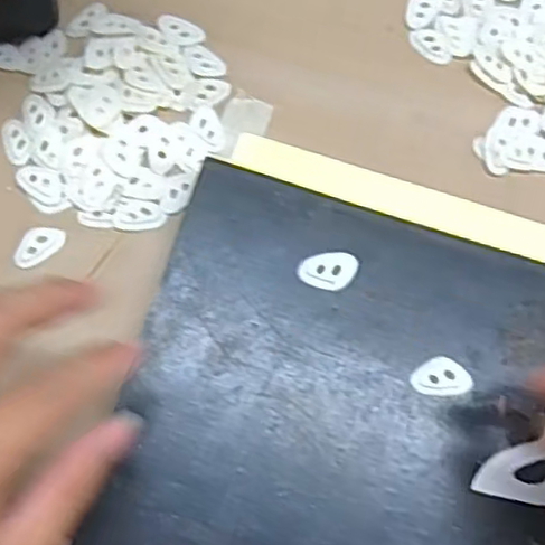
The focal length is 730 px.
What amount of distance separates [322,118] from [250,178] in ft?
0.224

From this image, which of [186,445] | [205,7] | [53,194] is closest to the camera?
[186,445]

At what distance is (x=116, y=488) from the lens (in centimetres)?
29.9

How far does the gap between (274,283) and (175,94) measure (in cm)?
11.8

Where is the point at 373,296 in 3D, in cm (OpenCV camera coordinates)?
(4.5, 1.0, 33.3)

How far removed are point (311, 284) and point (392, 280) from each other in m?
0.037

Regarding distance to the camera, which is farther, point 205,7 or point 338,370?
point 205,7

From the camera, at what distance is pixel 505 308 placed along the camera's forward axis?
337mm

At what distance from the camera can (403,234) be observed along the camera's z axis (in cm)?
34.3

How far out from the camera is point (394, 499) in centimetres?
30.8

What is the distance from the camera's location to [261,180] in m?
0.341

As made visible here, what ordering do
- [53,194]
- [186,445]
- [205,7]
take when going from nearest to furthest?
[186,445], [53,194], [205,7]

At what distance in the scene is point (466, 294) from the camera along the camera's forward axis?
337mm

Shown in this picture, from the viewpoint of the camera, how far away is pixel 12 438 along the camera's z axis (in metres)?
0.219

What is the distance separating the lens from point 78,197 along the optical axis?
35.4cm

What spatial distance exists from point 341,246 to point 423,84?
0.381ft

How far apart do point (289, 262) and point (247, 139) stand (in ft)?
0.257

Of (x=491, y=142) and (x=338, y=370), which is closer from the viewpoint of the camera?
(x=338, y=370)

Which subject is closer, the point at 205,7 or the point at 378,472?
the point at 378,472

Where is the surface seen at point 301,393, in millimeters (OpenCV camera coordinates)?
(12, 52, 317)

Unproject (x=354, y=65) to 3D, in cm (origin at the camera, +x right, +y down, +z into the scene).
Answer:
(4.4, -11.2, 39.5)

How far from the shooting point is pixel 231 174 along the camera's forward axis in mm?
340
